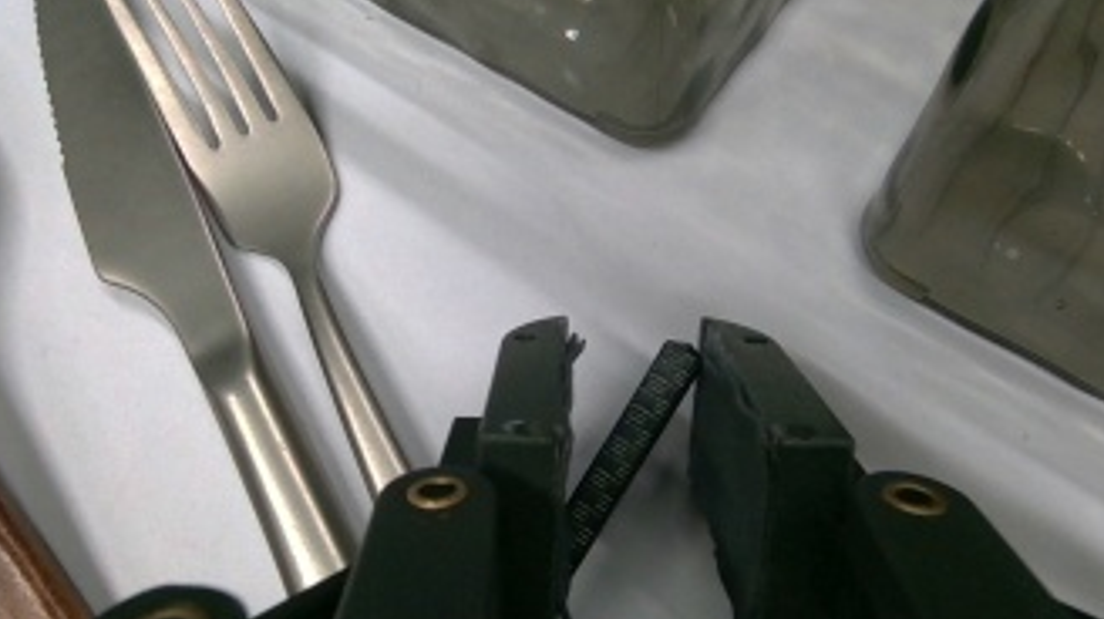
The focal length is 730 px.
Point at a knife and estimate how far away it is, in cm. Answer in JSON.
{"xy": [146, 227], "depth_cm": 12.7}
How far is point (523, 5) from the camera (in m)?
0.114
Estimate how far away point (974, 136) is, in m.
0.085
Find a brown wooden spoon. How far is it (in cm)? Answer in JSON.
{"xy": [25, 607], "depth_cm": 10.3}
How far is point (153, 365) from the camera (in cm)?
12.2
